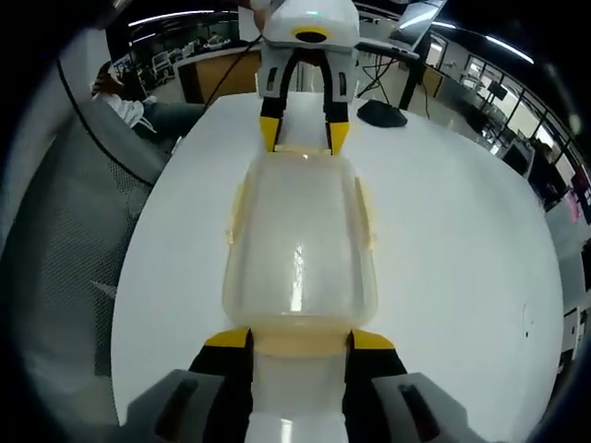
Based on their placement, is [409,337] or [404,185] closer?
[409,337]

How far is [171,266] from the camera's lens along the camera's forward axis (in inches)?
6.27

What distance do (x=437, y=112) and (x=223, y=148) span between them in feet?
12.557

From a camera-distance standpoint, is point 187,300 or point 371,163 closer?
point 187,300

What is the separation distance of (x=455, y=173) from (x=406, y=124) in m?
0.143

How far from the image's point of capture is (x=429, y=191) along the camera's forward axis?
0.705 ft

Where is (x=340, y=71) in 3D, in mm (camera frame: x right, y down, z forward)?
(42, -159, 135)

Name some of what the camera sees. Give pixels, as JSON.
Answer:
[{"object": "yellow side latches", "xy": [236, 214]}]

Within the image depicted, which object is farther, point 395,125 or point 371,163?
point 395,125

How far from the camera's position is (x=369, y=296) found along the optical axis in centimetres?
14.0

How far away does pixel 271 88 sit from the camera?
0.500 feet

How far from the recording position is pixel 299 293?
0.131 metres

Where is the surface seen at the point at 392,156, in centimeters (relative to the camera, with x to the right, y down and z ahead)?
(14.0, -11.6, 24.2)

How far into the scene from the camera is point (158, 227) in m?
0.178

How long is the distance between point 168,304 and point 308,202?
159 millimetres

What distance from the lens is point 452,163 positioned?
0.842 ft

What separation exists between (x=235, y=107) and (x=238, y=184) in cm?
21.8

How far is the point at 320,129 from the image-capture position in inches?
10.31
